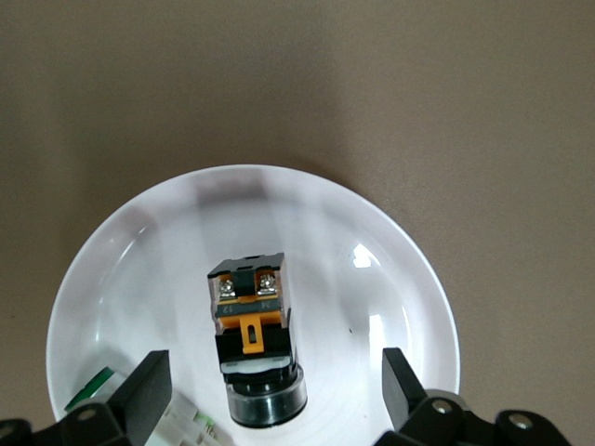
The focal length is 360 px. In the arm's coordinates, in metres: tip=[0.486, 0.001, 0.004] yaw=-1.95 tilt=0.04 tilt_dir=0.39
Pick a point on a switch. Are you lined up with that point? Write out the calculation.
Switch: pixel (250, 325)
Going straight down, the gripper lands at: (275, 355)
Error right in the picture ≈ -0.008 m
Error up in the picture ≈ 0.023 m
Picture right, in the arm's axes = (cos(yaw), sin(yaw)) = (cos(-1.95), sin(-1.95)) = (-0.370, -0.929)
Picture up, in the arm's axes = (-sin(yaw), cos(yaw)) = (0.929, -0.370)
Move = error right * picture right + error up * picture up = -0.008 * (-0.370, -0.929) + 0.023 * (0.929, -0.370) = (0.024, -0.001) m
New position = tip + move = (0.486, 0.001) + (0.024, -0.001) = (0.510, 0.000) m
Length of the move = sqrt(0.024^2 + (-0.001)^2) = 0.024 m
Lined up (within 0.02 m)? 0.024 >= 0.02, so no
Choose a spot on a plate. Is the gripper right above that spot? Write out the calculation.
Plate: pixel (372, 242)
Going straight down, the gripper lands at: (275, 355)
Error right in the picture ≈ 0.044 m
Error up in the picture ≈ 0.051 m
Picture right, in the arm's axes = (cos(yaw), sin(yaw)) = (cos(-1.95), sin(-1.95)) = (-0.370, -0.929)
Picture up, in the arm's axes = (-sin(yaw), cos(yaw)) = (0.929, -0.370)
Move = error right * picture right + error up * picture up = 0.044 * (-0.370, -0.929) + 0.051 * (0.929, -0.370) = (0.031, -0.060) m
New position = tip + move = (0.486, 0.001) + (0.031, -0.060) = (0.517, -0.059) m
Length of the move = sqrt(0.031^2 + (-0.060)^2) = 0.068 m
Lined up (within 0.02 m)? 0.068 >= 0.02, so no
